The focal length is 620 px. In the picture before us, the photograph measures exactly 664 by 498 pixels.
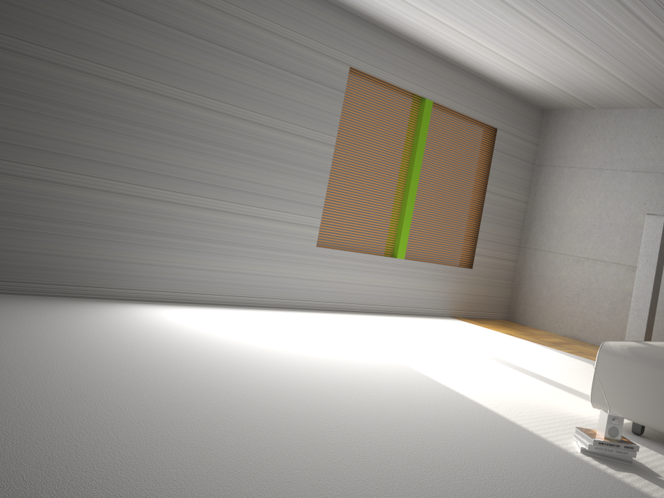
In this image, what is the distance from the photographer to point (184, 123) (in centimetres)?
524

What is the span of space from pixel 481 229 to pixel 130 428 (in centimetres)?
651

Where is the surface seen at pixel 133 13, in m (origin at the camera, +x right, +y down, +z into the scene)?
(-1.59, -1.88, 4.79)

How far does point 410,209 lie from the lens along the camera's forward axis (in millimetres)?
7313

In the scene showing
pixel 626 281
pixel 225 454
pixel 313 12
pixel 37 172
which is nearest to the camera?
pixel 225 454

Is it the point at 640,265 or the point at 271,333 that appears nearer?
the point at 271,333

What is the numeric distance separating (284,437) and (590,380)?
3702 millimetres

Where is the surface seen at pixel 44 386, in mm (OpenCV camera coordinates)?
(-1296, 617, 2848)

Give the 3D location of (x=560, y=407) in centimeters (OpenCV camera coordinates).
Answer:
(156, 108, 429)

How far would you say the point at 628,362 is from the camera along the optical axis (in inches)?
155

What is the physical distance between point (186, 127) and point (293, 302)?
6.94 feet

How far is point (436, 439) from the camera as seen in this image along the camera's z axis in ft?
10.3

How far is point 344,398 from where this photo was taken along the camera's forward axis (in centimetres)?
355

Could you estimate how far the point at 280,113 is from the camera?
5.87m

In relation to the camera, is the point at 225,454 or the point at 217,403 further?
the point at 217,403

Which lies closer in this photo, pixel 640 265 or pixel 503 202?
pixel 640 265

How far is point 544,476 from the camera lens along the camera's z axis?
9.52ft

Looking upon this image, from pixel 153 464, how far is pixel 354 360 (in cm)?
241

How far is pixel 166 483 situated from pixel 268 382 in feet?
4.74

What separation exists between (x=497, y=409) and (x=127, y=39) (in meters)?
3.87

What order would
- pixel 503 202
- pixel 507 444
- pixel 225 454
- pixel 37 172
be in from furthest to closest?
pixel 503 202
pixel 37 172
pixel 507 444
pixel 225 454

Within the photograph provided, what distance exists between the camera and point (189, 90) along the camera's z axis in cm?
521

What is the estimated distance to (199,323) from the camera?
190 inches
